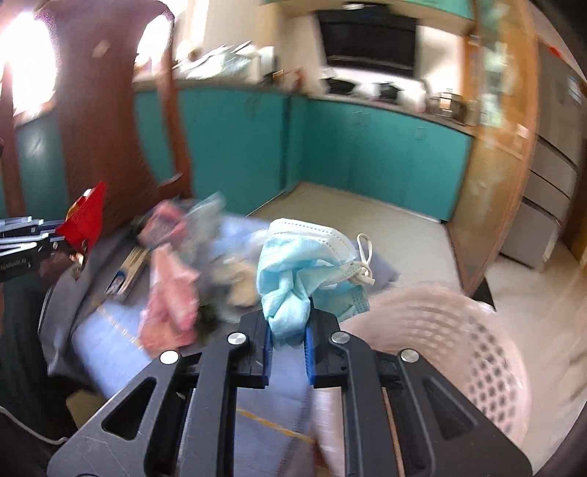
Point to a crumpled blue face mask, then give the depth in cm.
(294, 272), 11 centimetres
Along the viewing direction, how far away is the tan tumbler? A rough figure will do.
I don't see any tan tumbler in this image.
